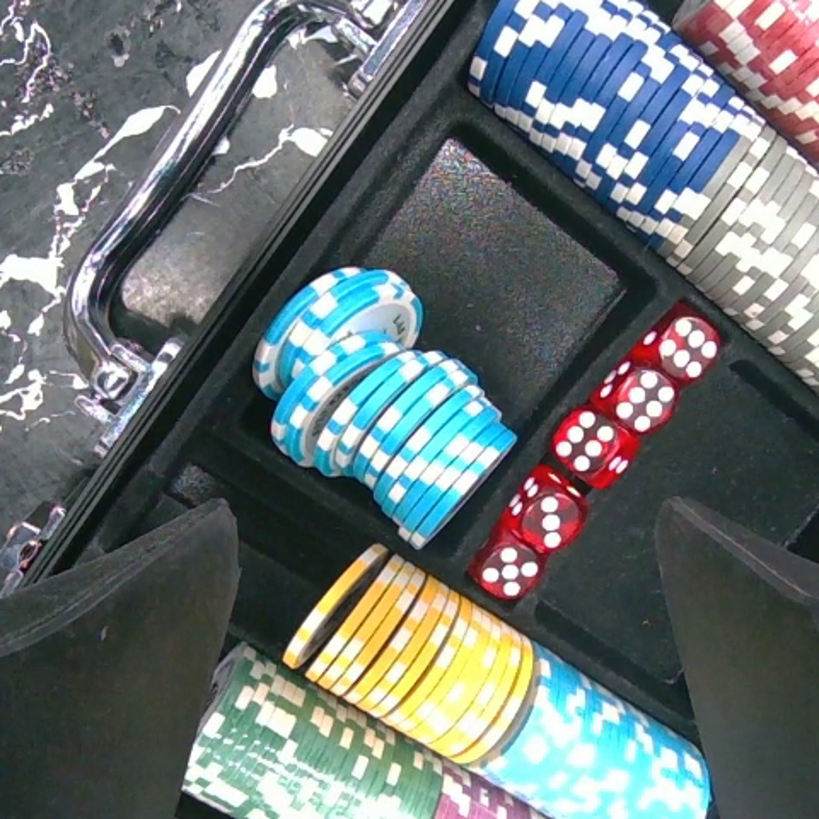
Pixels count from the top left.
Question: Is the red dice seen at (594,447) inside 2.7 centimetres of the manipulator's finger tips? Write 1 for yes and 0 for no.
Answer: 0

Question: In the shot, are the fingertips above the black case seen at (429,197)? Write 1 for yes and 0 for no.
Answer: 0

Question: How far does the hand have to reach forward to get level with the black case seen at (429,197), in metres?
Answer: 0.089

